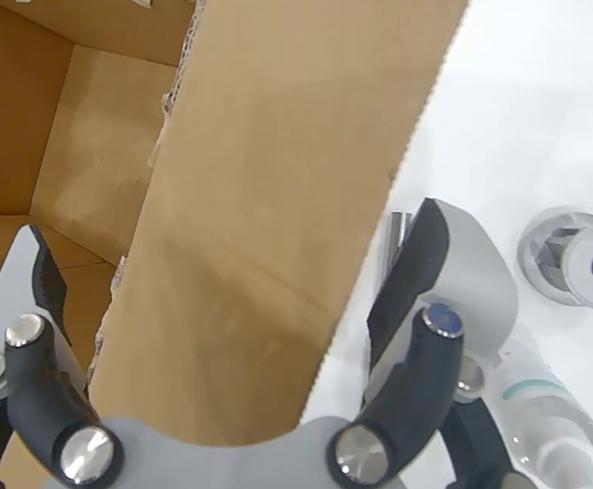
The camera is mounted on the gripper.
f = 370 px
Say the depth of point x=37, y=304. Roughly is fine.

Its depth is about 8 centimeters.

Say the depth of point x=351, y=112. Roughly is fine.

Its depth is about 12 centimeters.

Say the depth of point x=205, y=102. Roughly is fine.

Its depth is about 15 centimeters.

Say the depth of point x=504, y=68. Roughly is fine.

Its depth is about 26 centimeters.

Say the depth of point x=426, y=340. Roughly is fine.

Its depth is about 8 centimeters.

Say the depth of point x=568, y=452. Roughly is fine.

Its depth is about 17 centimeters.

